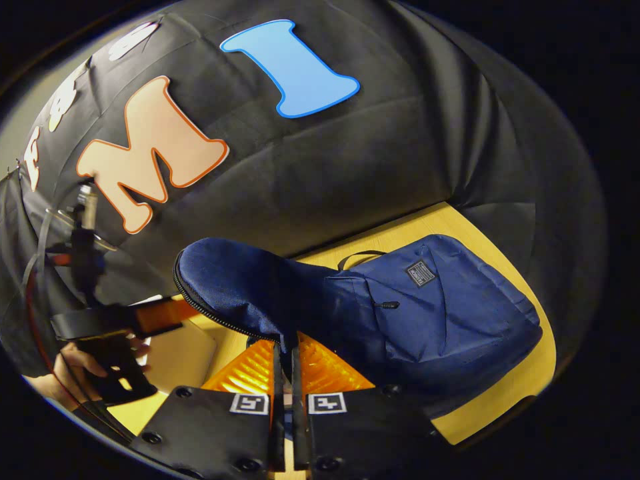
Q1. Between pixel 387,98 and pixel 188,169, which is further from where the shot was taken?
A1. Pixel 188,169.

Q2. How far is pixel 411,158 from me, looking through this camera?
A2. ~39.4 cm.

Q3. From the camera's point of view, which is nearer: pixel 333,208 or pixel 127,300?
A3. Pixel 333,208.

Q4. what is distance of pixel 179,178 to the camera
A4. ~37.6 cm.

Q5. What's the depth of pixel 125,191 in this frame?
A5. ~36.0 cm.

